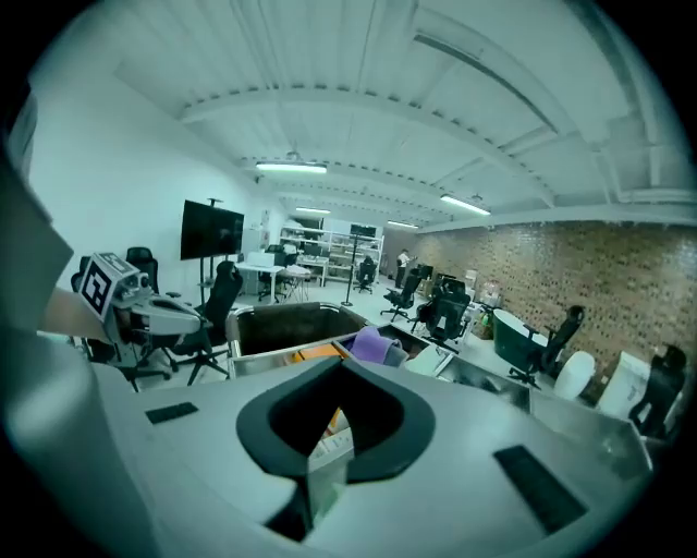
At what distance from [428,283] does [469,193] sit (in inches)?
114.99

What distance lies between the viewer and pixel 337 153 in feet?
7.530

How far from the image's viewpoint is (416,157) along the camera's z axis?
2056 mm

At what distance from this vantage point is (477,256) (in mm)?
3197

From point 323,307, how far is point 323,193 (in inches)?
155.92

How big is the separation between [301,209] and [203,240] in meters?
3.108

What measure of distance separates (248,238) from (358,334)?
345.2 cm

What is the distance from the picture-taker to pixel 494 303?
8.277 feet

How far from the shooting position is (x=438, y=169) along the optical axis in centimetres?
222.0

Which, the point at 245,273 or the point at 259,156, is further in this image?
the point at 245,273

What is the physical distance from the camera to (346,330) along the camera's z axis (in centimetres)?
62.6

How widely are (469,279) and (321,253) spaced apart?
4.092 metres

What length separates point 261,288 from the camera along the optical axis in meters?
3.570

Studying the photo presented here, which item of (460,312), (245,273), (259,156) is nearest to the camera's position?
(460,312)

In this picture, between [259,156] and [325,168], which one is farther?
[259,156]

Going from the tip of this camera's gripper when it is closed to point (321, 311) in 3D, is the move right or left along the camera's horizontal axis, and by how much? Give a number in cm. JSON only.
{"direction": "left", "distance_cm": 9.5}

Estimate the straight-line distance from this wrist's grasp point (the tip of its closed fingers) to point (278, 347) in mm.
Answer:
619

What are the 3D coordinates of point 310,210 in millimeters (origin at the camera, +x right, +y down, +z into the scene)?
(-972, -1871, 4422)

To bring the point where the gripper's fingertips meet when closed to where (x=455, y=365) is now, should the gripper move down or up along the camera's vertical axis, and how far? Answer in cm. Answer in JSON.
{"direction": "down", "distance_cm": 17.3}

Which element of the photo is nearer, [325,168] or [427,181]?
[325,168]

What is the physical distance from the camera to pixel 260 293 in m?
3.458

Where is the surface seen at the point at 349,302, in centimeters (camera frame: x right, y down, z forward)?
(8.9, 60.0, 379.6)

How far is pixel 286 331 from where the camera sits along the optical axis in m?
0.629

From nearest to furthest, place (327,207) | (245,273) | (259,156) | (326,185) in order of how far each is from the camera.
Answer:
(259,156), (245,273), (326,185), (327,207)

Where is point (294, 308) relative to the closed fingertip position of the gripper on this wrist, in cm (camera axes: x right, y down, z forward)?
(-19.5, 7.6, 52.7)

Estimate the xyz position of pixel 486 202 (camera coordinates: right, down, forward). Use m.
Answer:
(3.023, -1.600, 2.694)

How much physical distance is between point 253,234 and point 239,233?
2.068 ft
